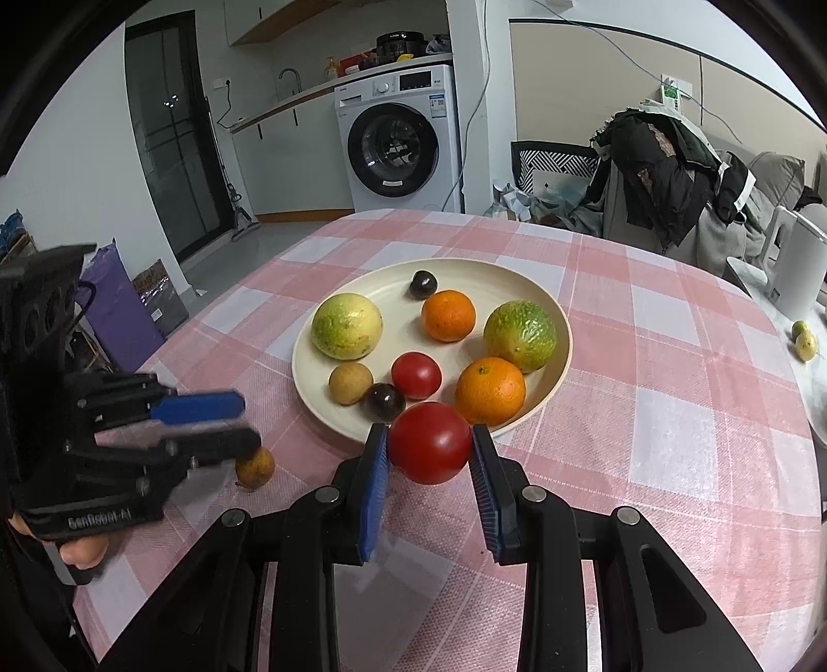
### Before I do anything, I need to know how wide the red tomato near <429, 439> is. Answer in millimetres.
30 mm

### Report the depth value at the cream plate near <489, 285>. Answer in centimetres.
27.0 cm

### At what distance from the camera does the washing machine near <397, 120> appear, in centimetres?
112.4 cm

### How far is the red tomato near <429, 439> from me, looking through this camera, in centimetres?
10.7 cm

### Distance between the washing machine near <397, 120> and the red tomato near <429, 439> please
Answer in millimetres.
1503 mm

